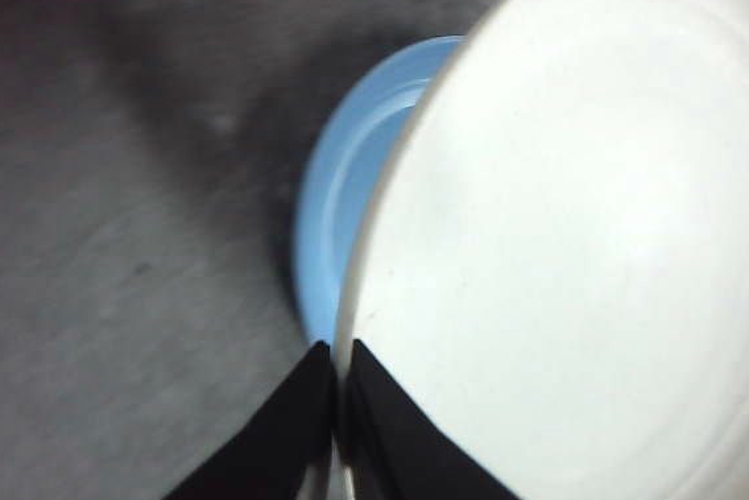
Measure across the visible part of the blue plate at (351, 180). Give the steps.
Actual span ≈ 13.1 cm
Opposite edges: (298, 307), (406, 48)
Span in the image = √((406 - 298)² + (307 - 48)²) = 281 px
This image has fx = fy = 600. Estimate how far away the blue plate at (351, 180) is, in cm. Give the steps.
Distance from the camera = focal length · actual span / span in the image = 600 · 13.1 / 281 = 28.0 cm
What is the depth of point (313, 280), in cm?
27.5
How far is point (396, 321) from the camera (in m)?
0.131
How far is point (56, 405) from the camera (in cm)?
23.0
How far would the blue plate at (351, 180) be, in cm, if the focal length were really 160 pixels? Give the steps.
Distance from the camera = focal length · actual span / span in the image = 160 · 13.1 / 281 = 7.5 cm
